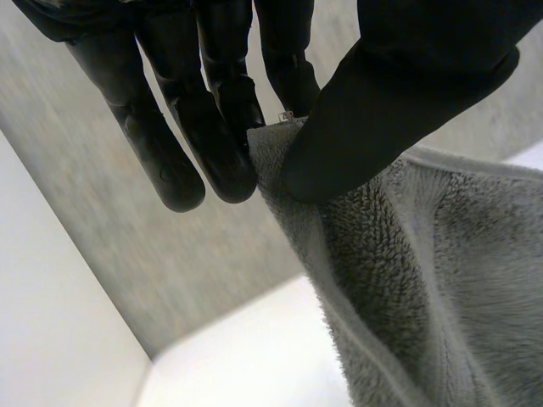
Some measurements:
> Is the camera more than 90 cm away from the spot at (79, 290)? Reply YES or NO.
NO
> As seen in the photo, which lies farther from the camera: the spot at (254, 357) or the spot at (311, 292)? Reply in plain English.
It's the spot at (311, 292).
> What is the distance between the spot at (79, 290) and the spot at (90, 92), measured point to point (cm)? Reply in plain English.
approx 39.3 cm
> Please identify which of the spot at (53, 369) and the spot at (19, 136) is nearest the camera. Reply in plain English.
Going with the spot at (53, 369).
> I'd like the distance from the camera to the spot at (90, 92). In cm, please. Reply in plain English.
The camera is 66.9 cm from the spot at (90, 92).
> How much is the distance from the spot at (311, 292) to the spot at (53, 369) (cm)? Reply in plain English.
approx 44.5 cm
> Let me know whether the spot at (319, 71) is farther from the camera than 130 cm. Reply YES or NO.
NO
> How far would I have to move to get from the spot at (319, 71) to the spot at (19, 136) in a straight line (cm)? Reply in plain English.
Roughly 63.3 cm in a straight line.
